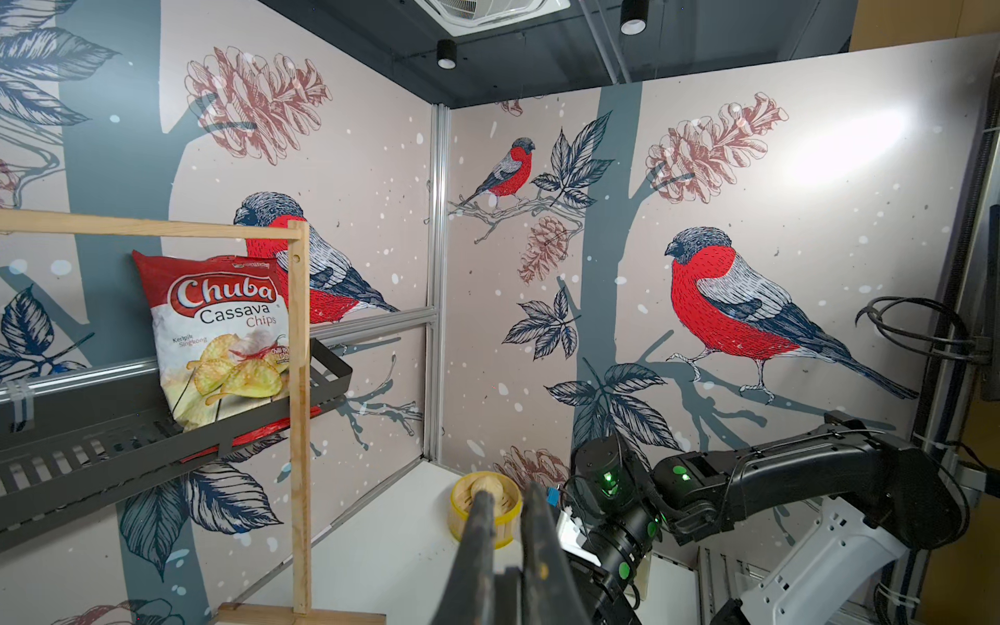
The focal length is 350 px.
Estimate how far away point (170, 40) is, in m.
0.479
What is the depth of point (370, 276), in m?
0.836
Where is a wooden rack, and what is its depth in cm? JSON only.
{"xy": [88, 222], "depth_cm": 22.9}
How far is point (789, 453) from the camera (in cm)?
41.2
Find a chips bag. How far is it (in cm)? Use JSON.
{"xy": [216, 302], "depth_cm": 50.0}
